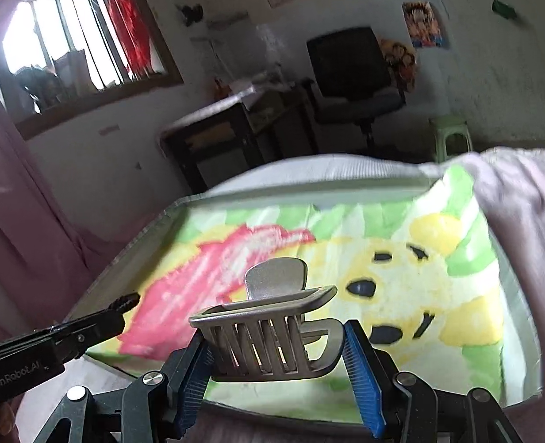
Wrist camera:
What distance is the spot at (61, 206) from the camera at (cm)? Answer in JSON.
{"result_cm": 61}

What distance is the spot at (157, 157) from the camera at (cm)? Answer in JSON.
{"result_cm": 101}

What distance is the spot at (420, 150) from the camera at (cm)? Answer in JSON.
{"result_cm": 176}

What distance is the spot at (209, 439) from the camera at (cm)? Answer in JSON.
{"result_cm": 11}

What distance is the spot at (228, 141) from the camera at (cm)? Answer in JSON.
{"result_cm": 98}

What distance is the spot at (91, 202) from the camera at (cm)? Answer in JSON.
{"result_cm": 72}

